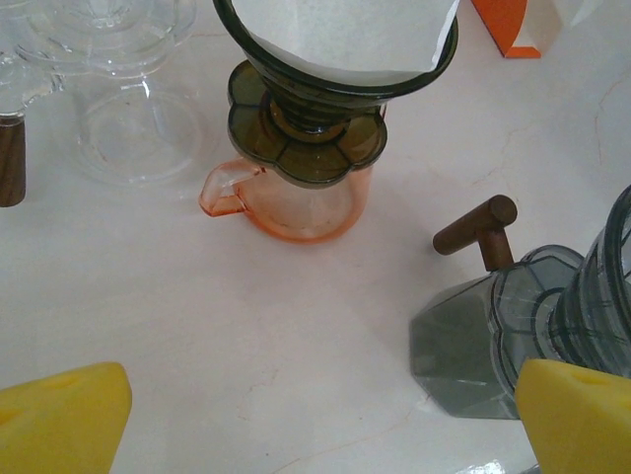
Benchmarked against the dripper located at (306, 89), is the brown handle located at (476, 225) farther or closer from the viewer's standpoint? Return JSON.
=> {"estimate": "farther"}
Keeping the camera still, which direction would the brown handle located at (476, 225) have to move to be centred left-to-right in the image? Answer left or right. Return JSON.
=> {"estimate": "left"}
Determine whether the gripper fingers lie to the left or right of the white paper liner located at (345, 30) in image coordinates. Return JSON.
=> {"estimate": "left"}
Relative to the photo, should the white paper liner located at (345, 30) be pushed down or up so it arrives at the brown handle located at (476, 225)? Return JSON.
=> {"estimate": "down"}
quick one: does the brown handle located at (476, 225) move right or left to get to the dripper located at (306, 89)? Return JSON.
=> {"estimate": "left"}
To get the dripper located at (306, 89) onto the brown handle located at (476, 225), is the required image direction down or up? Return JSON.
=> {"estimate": "down"}
